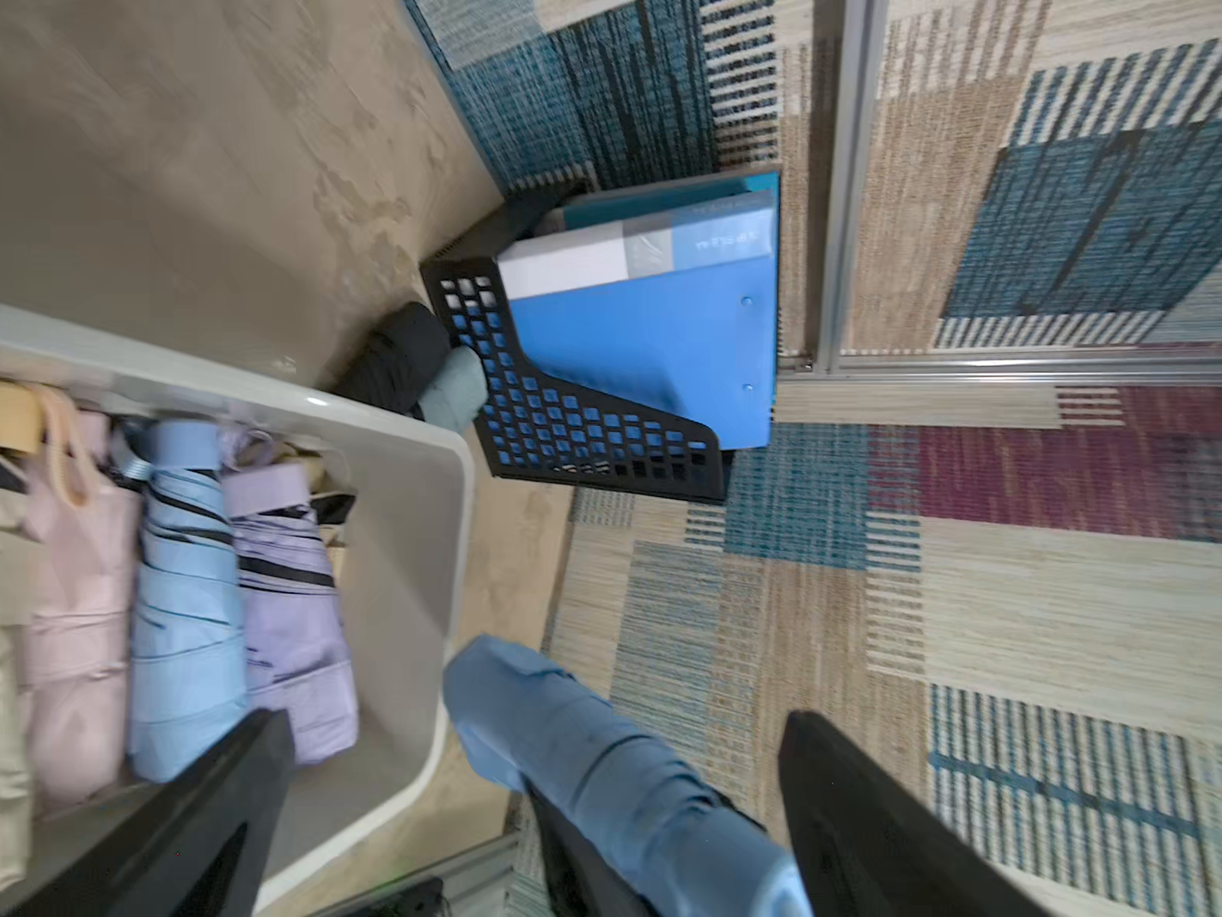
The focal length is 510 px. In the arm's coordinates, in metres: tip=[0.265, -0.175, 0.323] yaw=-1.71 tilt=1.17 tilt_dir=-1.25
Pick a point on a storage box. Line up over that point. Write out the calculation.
Storage box: pixel (98, 364)
Going straight down, the gripper lands at: (6, 580)
Gap right in the picture ~ 0.006 m
Gap up in the picture ~ 0.073 m
Picture right, in the arm's axes = (cos(yaw), sin(yaw)) = (cos(-1.71), sin(-1.71)) = (-0.139, -0.990)
Picture up, in the arm's axes = (-sin(yaw), cos(yaw)) = (0.990, -0.139)
Move = gap right * picture right + gap up * picture up = 0.006 * (-0.139, -0.990) + 0.073 * (0.990, -0.139) = (0.071, -0.016) m
Target = tip + move = (0.265, -0.175) + (0.071, -0.016) = (0.336, -0.191) m
Distance to move = sqrt(0.071**2 + (-0.016)**2) = 0.073 m
Lined up already (within 0.02 m)? 0.073 >= 0.02, so no
